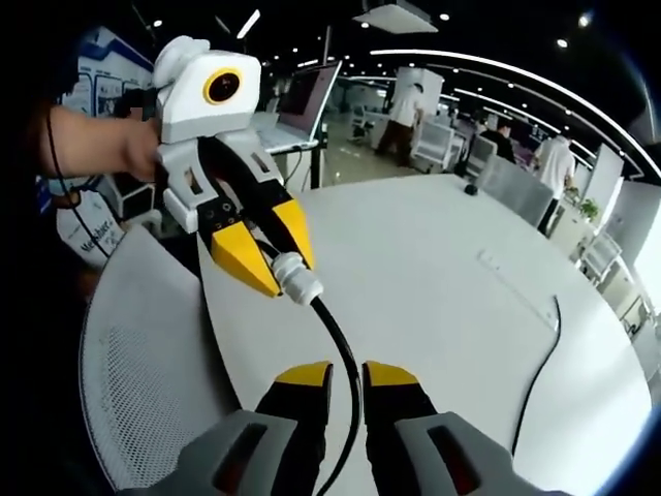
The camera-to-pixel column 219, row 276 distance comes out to 13.8 inches.
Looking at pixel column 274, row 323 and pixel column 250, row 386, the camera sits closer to pixel column 250, row 386.
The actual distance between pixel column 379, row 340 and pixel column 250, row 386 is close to 7.5 inches.
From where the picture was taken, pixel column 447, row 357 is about 11.0 inches away.
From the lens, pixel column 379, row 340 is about 11.7 inches away.
